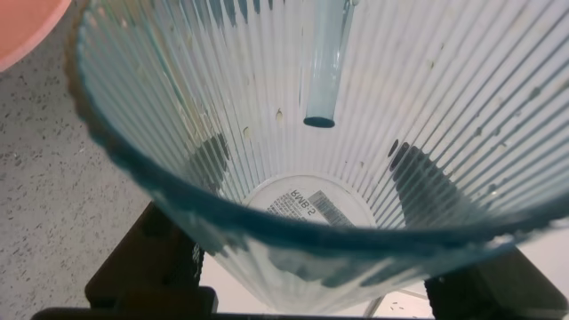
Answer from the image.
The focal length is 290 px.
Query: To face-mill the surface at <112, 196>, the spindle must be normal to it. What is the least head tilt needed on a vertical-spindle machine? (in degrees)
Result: 0
